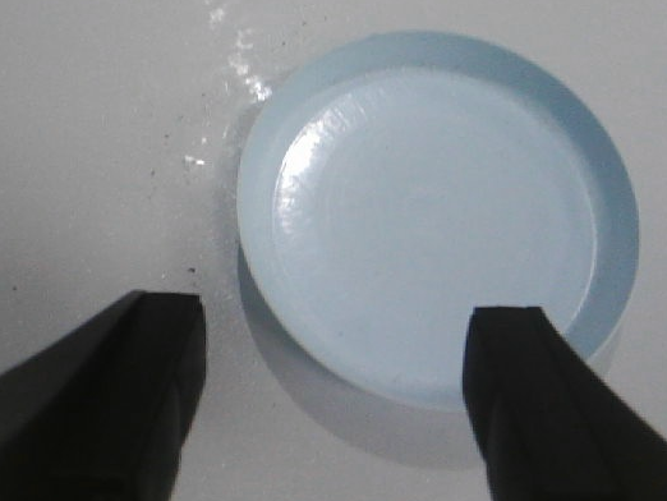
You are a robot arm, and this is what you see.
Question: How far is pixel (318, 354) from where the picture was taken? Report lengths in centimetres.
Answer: Estimated at 26.3 centimetres.

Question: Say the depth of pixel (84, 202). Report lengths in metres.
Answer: Roughly 0.292 metres from the viewpoint.

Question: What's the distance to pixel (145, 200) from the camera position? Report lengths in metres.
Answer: Maybe 0.294 metres.

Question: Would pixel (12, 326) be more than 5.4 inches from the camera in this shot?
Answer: Yes.

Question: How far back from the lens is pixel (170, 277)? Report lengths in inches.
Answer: Pixel (170, 277) sits about 11.1 inches away.

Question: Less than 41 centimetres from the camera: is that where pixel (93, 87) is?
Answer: Yes.

